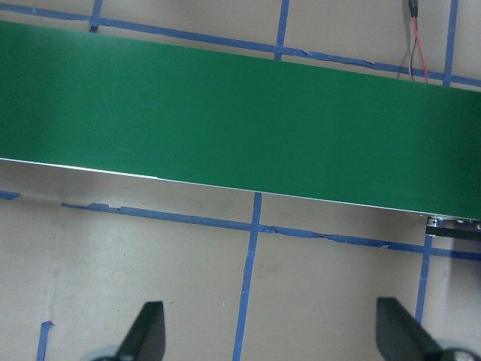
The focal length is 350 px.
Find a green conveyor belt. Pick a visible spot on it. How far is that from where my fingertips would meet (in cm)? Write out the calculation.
Where the fingertips would meet: pixel (267, 306), depth ~ 16.0 cm
Green conveyor belt: pixel (91, 101), depth ~ 38.5 cm
Ahead = object depth - fingertip depth = 38.5 - 16.0 = 22.5 cm
Right of the fingertips ~ -17.8 cm
Down from the fingertips ~ -14.5 cm
Distance = sqrt(ahead**2 + right**2 + down**2) = sqrt(22.5**2 + (-17.8)**2 + (-14.5)**2) = 32.1 cm
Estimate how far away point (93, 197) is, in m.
0.45
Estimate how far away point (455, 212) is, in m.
0.40
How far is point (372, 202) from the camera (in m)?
0.40
